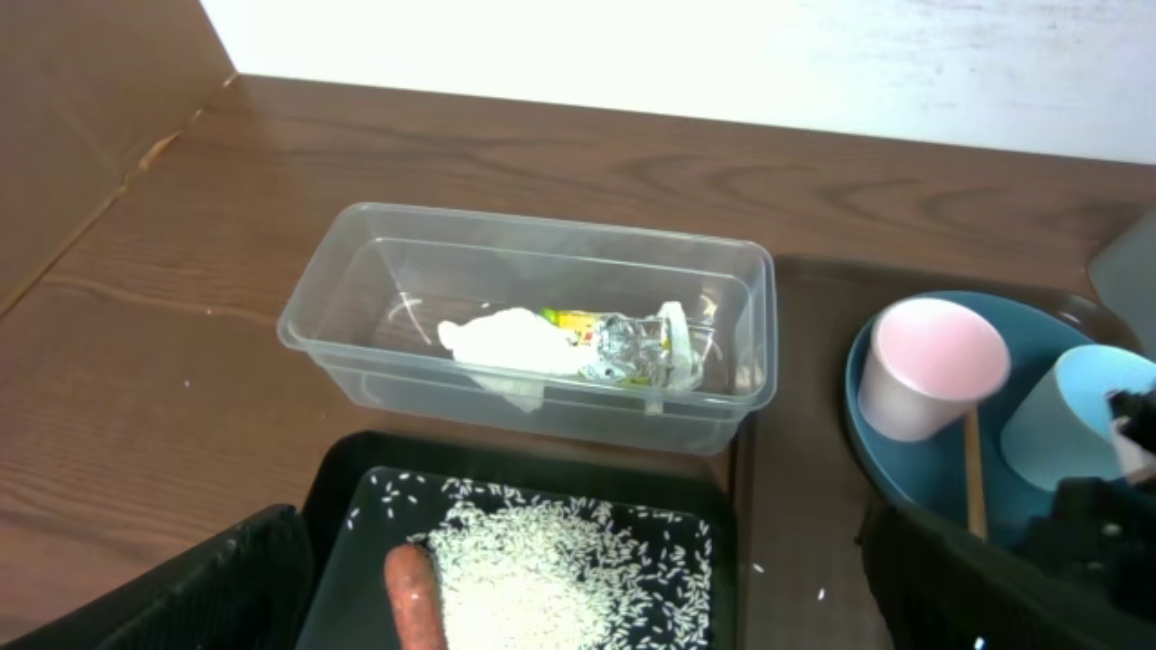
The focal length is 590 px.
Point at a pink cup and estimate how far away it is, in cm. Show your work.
Position in the image: (936, 367)
Opposite edges: (887, 308), (959, 416)
Apparent span = √((959 − 887)² + (416 − 308)²) = 130 px
True span ≈ 7.9 cm
Distance = focal length × true span / apparent span = 590 × 7.9 / 130 = 35.9 cm
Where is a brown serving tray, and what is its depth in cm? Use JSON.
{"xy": [804, 493], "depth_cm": 40.1}
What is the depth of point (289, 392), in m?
0.460
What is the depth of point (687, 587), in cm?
36.7
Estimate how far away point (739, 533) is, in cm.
38.0
